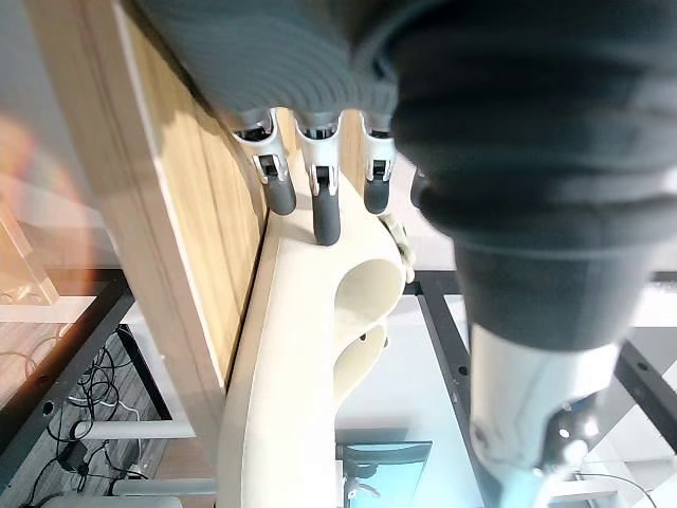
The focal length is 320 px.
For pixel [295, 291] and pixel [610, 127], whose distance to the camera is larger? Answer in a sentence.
Comparing pixel [610, 127] and pixel [295, 291], the more distant object is pixel [295, 291].

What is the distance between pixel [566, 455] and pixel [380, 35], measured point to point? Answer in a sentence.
A string stretched from pixel [566, 455] to pixel [380, 35] would measure 10.0 cm.

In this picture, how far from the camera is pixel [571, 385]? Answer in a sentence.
Seen from the camera, pixel [571, 385] lies at a depth of 6.3 cm.

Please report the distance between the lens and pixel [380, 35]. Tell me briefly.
The camera is separated from pixel [380, 35] by 5.6 cm.

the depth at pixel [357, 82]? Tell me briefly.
The camera's distance to pixel [357, 82] comes out to 7.1 cm.

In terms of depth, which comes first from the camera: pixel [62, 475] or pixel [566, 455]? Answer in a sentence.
From the camera's viewpoint, the closer of pixel [62, 475] and pixel [566, 455] is pixel [566, 455].

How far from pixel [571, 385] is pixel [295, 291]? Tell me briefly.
As the crow flies, pixel [295, 291] to pixel [571, 385] is 9.3 cm.

